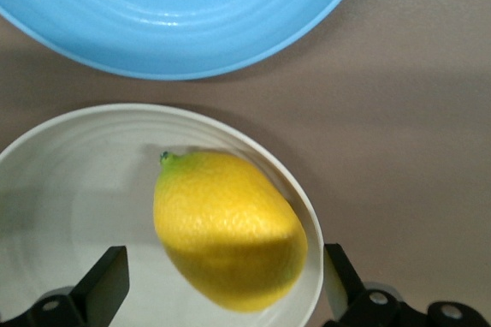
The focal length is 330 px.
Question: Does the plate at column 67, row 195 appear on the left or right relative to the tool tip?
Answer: Looks like left.

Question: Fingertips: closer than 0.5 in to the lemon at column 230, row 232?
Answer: no

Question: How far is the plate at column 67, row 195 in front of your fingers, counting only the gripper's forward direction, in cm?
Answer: 3.1 cm in the pointing direction.

